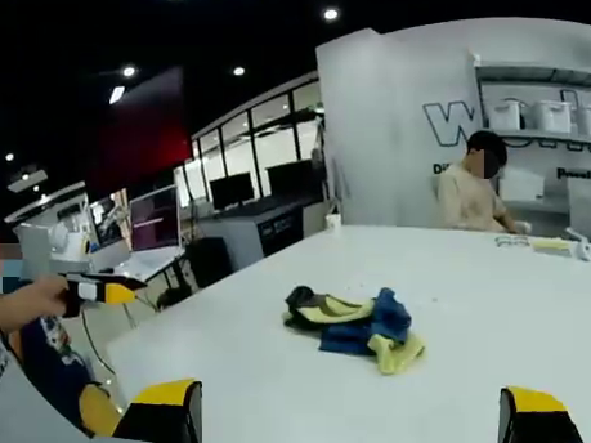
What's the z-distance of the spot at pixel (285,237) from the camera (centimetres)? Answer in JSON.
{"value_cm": 275.8}
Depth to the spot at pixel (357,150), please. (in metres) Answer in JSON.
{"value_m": 2.813}
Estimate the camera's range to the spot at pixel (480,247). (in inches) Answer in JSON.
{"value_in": 30.2}
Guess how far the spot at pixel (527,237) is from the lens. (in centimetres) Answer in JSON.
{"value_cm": 75.9}
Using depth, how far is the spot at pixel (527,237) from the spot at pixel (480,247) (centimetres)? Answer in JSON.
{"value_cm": 24.8}
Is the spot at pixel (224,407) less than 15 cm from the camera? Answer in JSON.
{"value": false}
